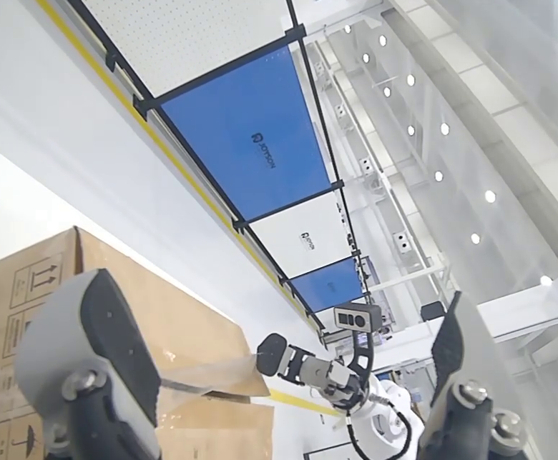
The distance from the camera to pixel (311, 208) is 355 cm.
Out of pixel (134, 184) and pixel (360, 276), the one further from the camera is pixel (360, 276).
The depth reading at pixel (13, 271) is 26 cm.
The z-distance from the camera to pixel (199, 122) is 259 cm.
